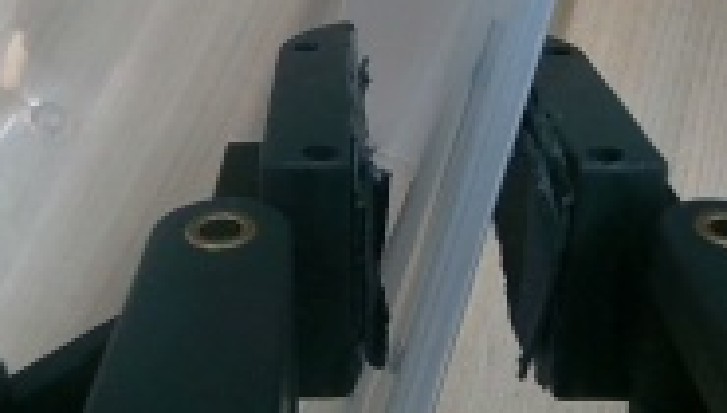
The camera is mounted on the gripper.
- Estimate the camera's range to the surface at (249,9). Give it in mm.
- 188mm
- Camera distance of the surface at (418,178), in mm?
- 92mm
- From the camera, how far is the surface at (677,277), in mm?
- 71mm
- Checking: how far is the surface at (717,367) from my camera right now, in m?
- 0.064m
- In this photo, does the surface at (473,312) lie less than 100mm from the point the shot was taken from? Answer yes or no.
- no
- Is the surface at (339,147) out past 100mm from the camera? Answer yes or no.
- no
